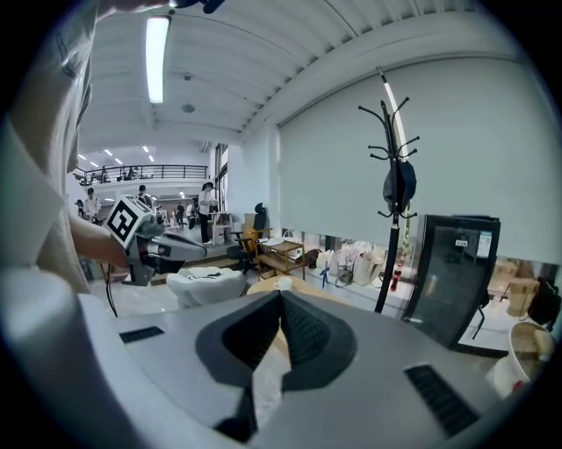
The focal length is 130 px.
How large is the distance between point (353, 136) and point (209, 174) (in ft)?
26.25

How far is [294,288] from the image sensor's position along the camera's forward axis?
1.00m

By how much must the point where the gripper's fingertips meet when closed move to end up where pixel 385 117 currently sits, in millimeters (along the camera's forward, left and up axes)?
(427, -605, 688)

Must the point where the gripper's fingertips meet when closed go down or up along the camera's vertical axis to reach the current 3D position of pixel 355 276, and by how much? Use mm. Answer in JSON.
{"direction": "down", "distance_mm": 423}

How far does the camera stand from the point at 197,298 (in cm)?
110.9

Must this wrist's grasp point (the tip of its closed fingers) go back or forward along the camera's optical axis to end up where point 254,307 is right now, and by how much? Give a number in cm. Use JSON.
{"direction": "back", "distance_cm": 2.7}

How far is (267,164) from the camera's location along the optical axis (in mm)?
2095

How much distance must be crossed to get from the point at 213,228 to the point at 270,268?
1.73 m

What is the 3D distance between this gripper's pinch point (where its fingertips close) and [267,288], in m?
1.02

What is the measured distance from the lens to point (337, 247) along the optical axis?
5.274ft

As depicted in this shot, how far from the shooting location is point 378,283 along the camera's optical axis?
39.93 inches

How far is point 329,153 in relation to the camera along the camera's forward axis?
1.42 metres

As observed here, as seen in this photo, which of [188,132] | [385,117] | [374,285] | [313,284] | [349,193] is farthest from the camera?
[188,132]

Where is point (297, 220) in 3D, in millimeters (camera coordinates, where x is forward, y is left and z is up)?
(1950, -203, 72)

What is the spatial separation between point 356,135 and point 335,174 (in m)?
0.50

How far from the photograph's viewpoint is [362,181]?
118.1 centimetres

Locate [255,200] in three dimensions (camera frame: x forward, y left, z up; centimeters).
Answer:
(249.6, 53.2, 48.4)

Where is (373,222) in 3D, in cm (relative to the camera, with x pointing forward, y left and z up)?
(113.5, -86.8, 3.0)

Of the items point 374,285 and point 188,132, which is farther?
point 188,132

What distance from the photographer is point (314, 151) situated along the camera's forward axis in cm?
158.3

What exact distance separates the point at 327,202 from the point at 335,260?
2.246 feet

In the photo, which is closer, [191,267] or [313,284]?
[313,284]

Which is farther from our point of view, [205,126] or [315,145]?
[205,126]

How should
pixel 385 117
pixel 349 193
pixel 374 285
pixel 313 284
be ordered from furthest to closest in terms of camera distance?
pixel 313 284, pixel 349 193, pixel 374 285, pixel 385 117

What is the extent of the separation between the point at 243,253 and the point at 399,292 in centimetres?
194.3

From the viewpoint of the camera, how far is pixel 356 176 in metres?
1.22

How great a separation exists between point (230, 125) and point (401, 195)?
3248 mm
